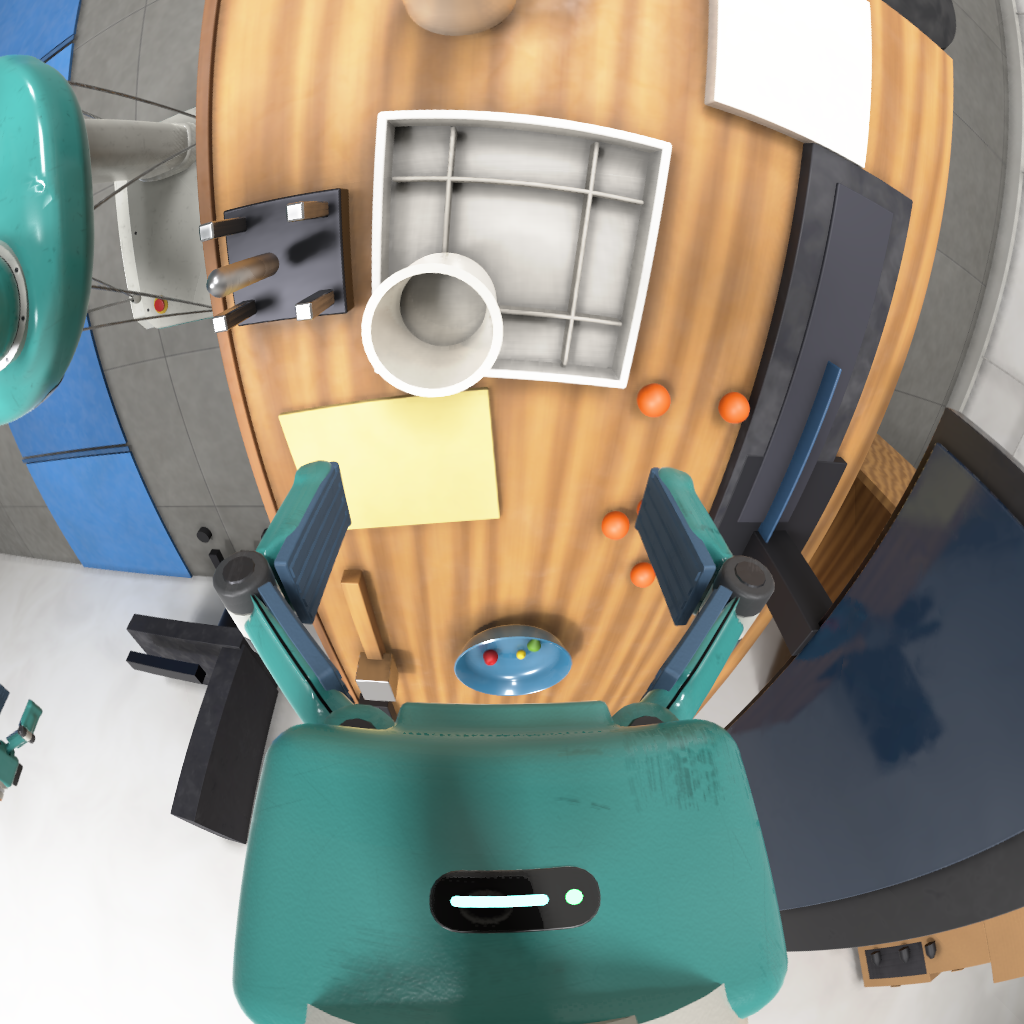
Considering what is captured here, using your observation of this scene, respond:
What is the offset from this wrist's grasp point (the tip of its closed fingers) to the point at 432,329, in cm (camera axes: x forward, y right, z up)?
(19.4, -5.9, 14.3)

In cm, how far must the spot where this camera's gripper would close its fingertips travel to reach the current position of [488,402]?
29.0

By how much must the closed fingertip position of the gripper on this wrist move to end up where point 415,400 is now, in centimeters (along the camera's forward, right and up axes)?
(26.5, -8.7, 10.1)

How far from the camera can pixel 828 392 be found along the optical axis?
0.373m

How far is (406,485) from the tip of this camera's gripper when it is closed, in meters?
0.346

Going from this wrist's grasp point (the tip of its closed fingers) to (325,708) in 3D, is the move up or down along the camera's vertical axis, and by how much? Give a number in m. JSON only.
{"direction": "down", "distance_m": 0.043}

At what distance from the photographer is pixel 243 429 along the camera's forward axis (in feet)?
1.324

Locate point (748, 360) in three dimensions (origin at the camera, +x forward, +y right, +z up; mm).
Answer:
(393, 248, 159)

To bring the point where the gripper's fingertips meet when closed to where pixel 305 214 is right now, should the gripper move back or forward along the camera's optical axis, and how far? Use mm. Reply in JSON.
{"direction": "forward", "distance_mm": 91}

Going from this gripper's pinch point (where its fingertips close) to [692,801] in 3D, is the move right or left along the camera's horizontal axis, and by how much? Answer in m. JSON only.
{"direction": "right", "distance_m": 0.029}

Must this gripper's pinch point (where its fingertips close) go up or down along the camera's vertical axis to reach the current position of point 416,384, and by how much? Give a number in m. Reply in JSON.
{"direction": "up", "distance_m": 0.080}

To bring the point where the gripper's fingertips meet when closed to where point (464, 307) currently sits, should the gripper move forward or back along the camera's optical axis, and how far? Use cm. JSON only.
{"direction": "forward", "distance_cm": 18.5}

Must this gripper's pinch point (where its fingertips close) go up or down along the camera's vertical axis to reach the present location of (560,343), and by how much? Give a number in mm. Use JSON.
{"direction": "up", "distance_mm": 147}

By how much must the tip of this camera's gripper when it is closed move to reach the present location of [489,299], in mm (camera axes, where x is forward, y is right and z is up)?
(107, -8, 123)

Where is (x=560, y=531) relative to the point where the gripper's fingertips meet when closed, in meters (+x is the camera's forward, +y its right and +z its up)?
(0.392, 0.064, -0.030)

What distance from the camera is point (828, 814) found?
0.305 m

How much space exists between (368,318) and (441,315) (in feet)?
0.307

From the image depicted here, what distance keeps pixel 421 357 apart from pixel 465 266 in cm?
8.1

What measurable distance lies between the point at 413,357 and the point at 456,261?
0.079m

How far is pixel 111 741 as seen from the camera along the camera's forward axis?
3.087 ft
